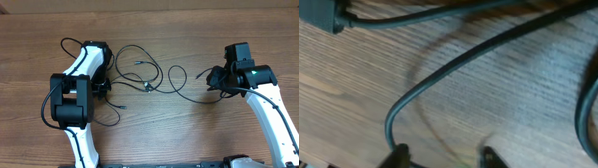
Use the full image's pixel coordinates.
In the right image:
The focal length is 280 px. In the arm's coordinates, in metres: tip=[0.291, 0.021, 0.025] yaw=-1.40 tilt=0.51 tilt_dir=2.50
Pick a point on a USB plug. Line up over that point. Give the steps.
USB plug: pixel (310, 0)
Where the gripper would land: (474, 89)
Offset right in the image ≈ -0.069 m
Offset up in the image ≈ 0.031 m
Image right, in the arm's axes = (cos(yaw), sin(yaw)) = (cos(-1.40), sin(-1.40)) = (0.170, -0.985)
Image up, in the arm's axes = (-sin(yaw), cos(yaw)) = (0.985, 0.170)
Move = offset right * image right + offset up * image up = -0.069 * (0.170, -0.985) + 0.031 * (0.985, 0.170) = (0.019, 0.073) m
Target = tip + move = (0.291, 0.021) + (0.019, 0.073) = (0.310, 0.094) m
Distance to move = sqrt(0.019^2 + 0.073^2) = 0.075 m
Lined up before the move (within 0.02 m)? 0.075 >= 0.02, so no
